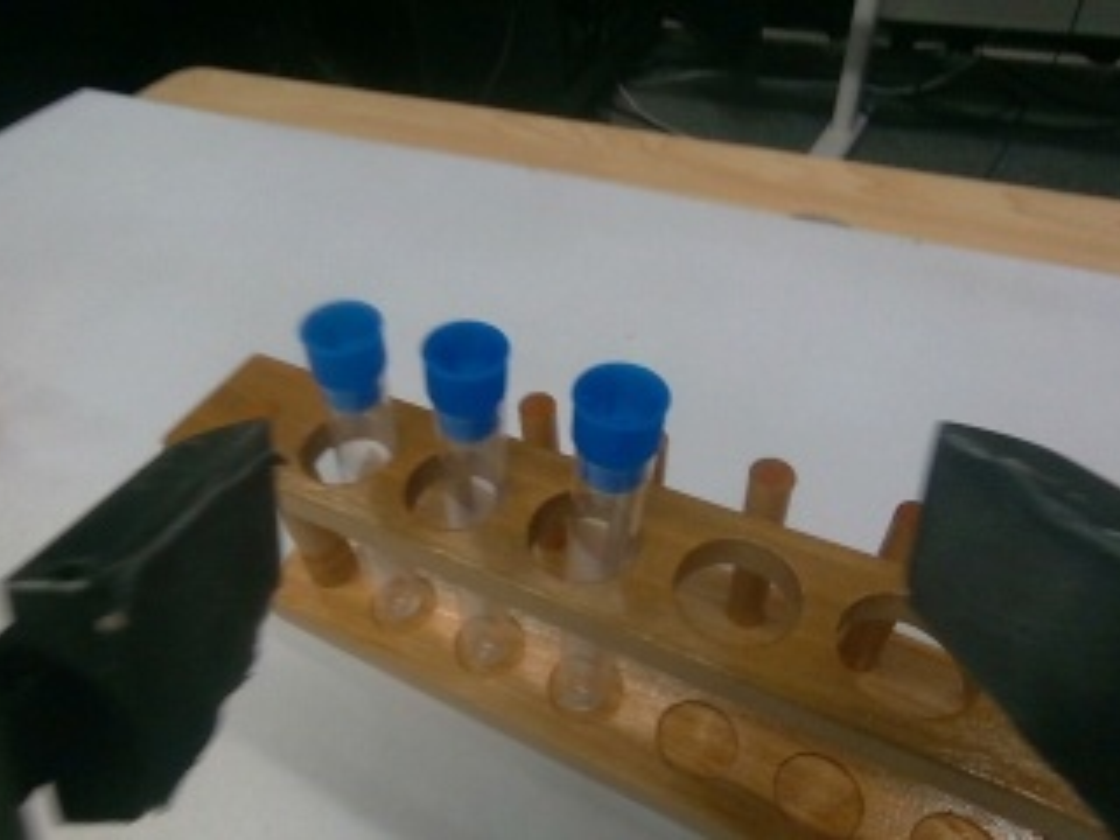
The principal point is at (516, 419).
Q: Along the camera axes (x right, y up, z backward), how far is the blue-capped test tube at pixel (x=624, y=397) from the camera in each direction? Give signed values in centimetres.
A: (1.8, 0.4, -12.7)
